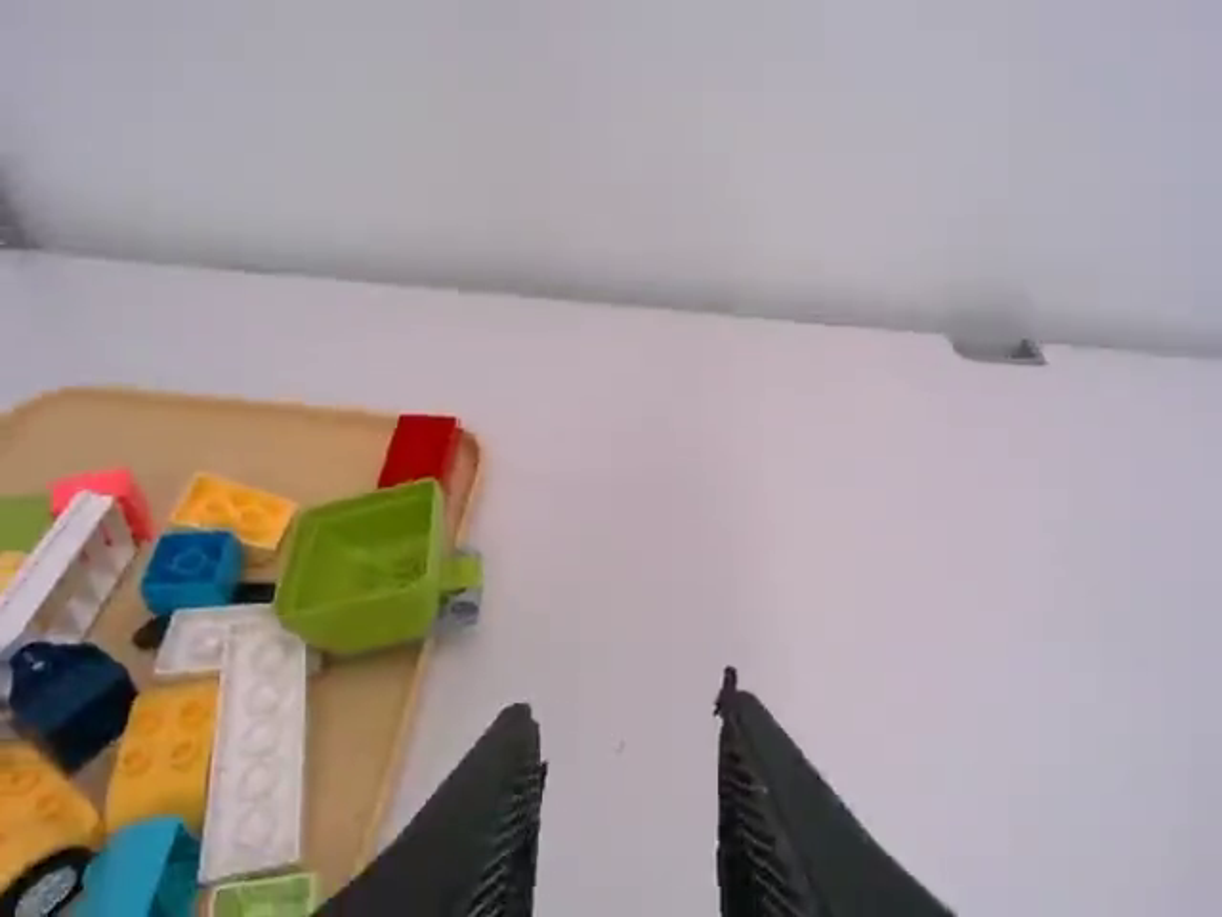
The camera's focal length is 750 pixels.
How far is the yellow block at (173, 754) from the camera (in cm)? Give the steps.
Actual span ≈ 3.4 cm
Opposite edges: (118, 747), (209, 760)
Span in pixels = sqrt((209 - 118)^2 + (760 - 747)^2) = 92 px
Distance from the camera = focal length * actual span / span in pixels = 750 * 3.4 / 92 = 27.7 cm
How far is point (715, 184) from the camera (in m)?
0.522
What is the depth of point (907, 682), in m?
0.337
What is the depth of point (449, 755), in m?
0.300
